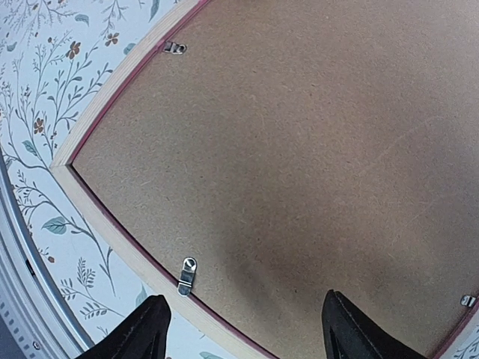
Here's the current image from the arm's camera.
Left/right offset of the metal clip at (190, 265) with respect to the end effector in centimetres?

3.1 centimetres left or so.

Depth of the metal clip at (190, 265) from the viewer in centimetres?

It's about 14.5 centimetres away.

